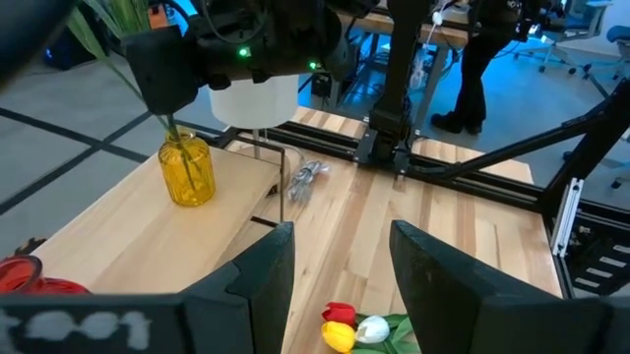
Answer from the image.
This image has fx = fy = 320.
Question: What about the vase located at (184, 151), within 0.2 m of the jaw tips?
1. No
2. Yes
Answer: 1. No

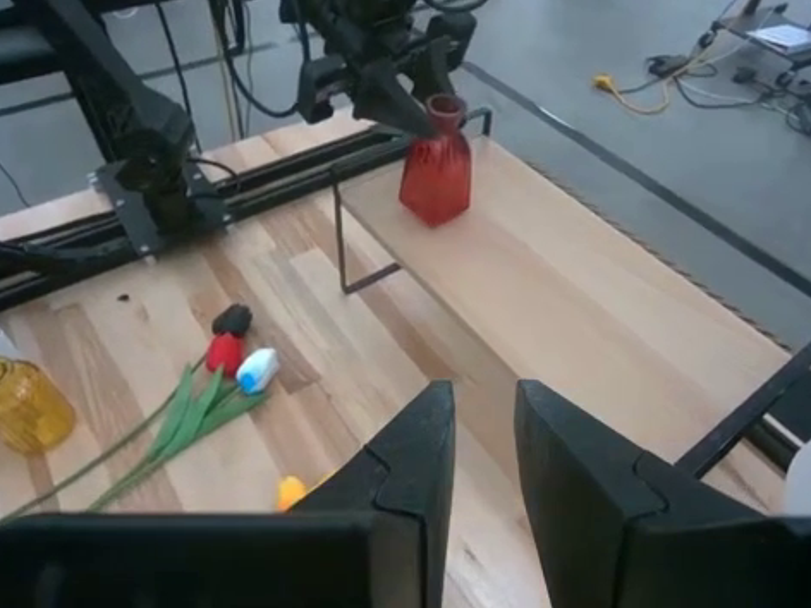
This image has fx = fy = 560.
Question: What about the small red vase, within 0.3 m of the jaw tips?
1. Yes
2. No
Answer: 2. No

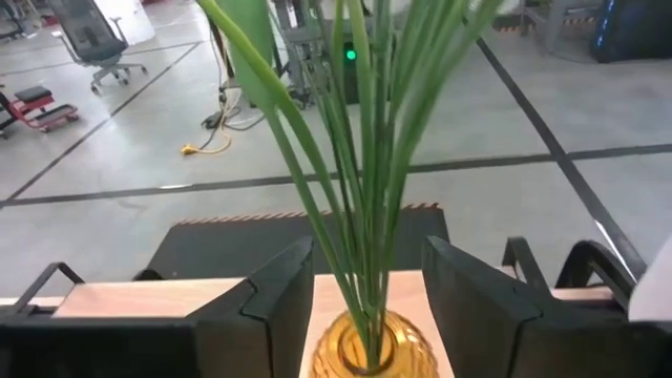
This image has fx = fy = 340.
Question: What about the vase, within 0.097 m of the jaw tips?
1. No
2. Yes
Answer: 2. Yes

